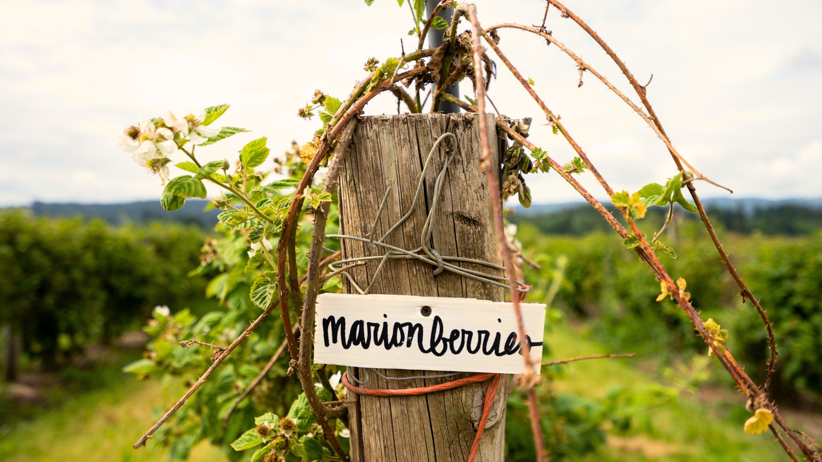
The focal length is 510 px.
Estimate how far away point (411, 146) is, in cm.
44.3
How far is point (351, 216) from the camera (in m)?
0.464
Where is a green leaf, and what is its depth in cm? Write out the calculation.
Position in the image: (224, 135)
Opposite edges: (200, 145), (250, 130)
Size in pixels = √((250 − 200)² + (145 − 130)²) = 52 px
Real size ≈ 4.3 cm
Distance from the camera = focal length × real size / size in pixels = 510 × 4.3 / 52 = 42.2 cm
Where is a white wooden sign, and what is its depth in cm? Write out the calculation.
Position in the image: (424, 333)
Opposite edges: (314, 329), (541, 338)
Size in pixels = √((541 − 314)² + (338 − 329)²) = 227 px
Real size ≈ 19.7 cm
Distance from the camera = focal length × real size / size in pixels = 510 × 19.7 / 227 = 44.3 cm
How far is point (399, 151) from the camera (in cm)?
44.4
